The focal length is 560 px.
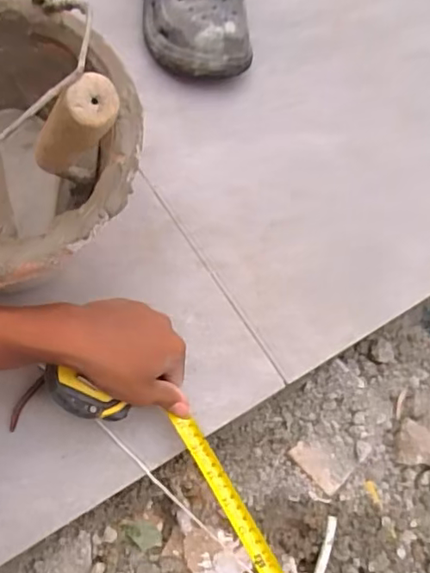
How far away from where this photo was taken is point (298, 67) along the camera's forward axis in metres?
0.661

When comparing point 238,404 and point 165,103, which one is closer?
point 238,404

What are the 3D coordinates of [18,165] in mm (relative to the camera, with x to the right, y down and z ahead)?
(-176, -106, 493)

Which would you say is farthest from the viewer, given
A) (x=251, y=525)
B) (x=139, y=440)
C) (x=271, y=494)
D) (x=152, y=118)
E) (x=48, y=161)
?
(x=152, y=118)

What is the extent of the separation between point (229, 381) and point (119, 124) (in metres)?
0.244

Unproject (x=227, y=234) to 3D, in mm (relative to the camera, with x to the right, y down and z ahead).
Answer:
(10, -49, 573)

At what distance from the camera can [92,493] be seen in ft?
1.505

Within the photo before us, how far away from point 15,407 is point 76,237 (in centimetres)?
18.9

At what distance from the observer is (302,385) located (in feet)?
1.856

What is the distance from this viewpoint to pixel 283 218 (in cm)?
59.0

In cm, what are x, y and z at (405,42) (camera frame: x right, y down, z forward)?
(20.6, -26.6, 68.2)

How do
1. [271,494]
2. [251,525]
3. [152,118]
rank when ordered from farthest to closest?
[152,118], [271,494], [251,525]

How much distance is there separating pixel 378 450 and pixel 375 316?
13.6 cm

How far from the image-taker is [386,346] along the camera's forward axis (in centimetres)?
58.6

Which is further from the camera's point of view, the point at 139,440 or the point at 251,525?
the point at 139,440

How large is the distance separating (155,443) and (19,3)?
0.369m

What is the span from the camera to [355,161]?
62.9 cm

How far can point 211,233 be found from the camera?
1.880 feet

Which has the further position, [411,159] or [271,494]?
[411,159]

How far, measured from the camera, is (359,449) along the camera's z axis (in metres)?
0.554

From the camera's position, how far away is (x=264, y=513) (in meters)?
0.523

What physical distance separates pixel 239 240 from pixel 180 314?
0.100 meters

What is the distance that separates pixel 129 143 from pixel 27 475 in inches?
11.29
